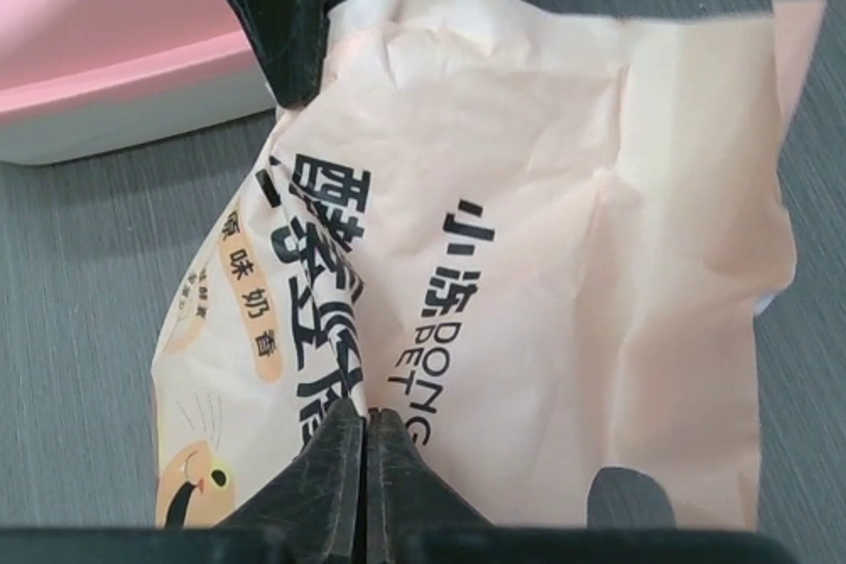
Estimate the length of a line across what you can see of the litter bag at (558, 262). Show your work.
Actual size ≈ 15.9 cm
Edge pixels: (198, 252), (792, 270)
Size in pixels = √((792 − 198)² + (270 − 252)²) = 594 px
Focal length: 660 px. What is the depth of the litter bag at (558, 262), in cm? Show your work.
Depth = focal length × actual size ÷ size in pixels = 660 × 15.9 ÷ 594 = 17.7 cm
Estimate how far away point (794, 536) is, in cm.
30.1
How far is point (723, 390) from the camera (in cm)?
16.3
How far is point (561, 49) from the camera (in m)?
0.160
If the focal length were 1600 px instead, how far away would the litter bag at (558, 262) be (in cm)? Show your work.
Depth = focal length × actual size ÷ size in pixels = 1600 × 15.9 ÷ 594 = 42.8 cm
